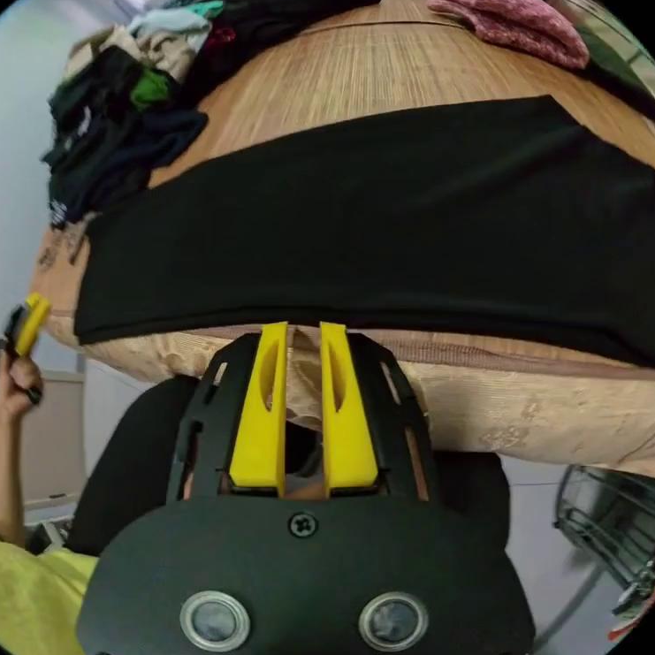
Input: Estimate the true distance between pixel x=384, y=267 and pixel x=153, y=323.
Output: About 0.256 metres.
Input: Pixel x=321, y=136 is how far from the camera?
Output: About 0.234 metres.
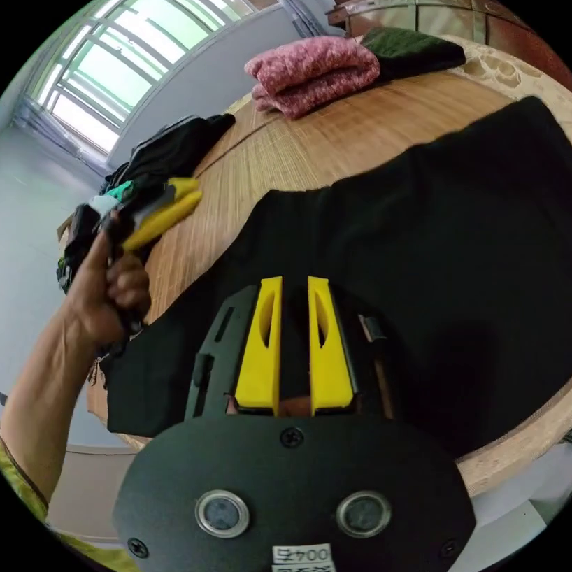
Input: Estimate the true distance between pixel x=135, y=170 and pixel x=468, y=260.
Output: About 0.990 metres.
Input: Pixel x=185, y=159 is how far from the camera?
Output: About 0.612 metres.
